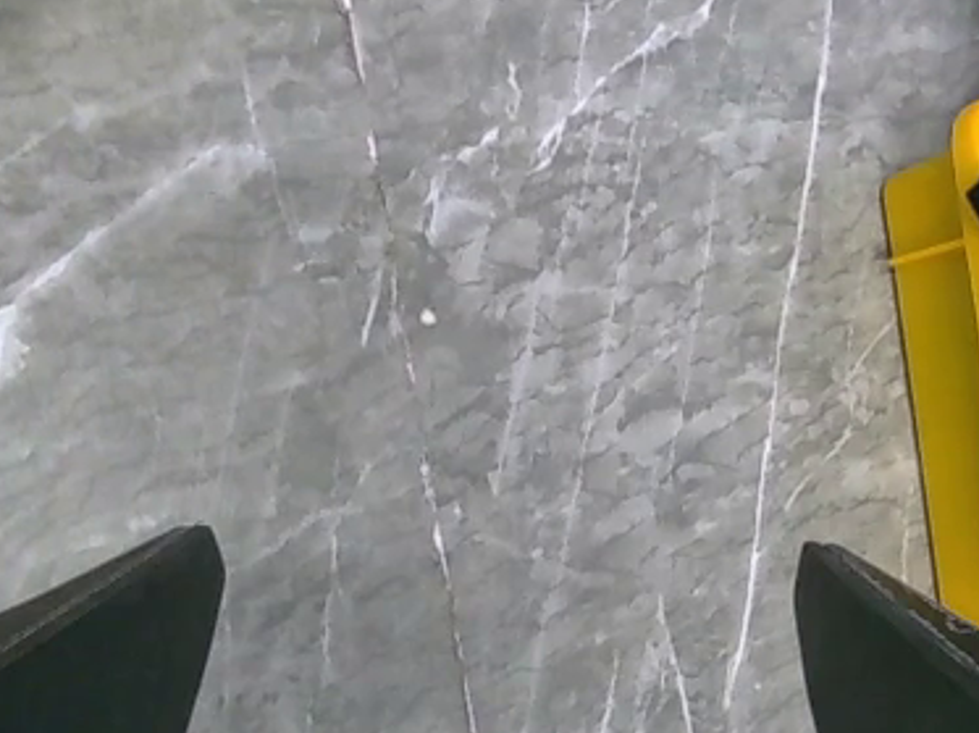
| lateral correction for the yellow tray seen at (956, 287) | right |
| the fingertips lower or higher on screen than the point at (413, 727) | higher |
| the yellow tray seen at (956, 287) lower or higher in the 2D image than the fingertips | higher |
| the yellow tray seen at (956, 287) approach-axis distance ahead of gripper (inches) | 8.3 |
